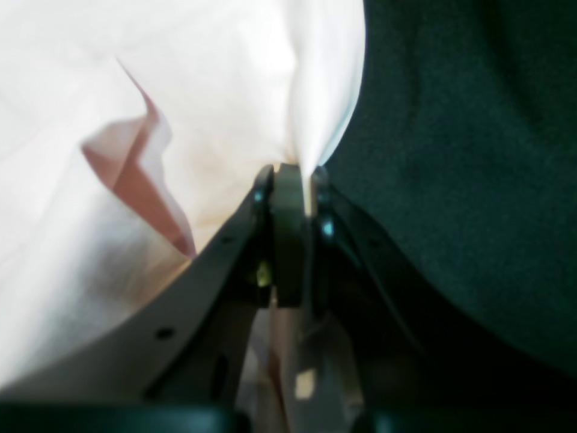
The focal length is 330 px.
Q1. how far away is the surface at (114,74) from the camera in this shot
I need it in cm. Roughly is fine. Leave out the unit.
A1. 13

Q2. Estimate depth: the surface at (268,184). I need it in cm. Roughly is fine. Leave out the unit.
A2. 10

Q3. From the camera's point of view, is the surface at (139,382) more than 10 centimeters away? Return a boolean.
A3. false

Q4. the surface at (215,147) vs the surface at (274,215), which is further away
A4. surface at (215,147)

